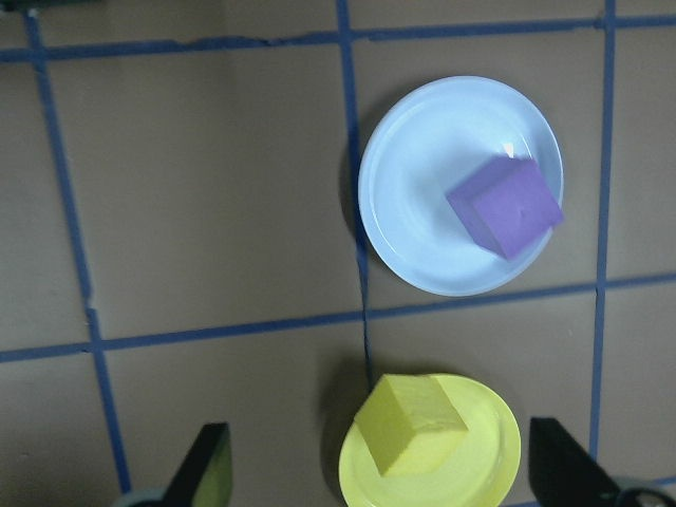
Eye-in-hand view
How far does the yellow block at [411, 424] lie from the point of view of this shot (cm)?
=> about 40.0 cm
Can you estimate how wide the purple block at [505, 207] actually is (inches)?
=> about 3.1 in
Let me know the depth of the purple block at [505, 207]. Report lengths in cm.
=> about 39.4 cm
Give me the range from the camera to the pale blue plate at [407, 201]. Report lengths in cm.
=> about 43.6 cm
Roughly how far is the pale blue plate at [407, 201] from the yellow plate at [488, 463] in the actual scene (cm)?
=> about 29.0 cm
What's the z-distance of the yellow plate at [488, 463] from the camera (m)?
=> about 0.507 m
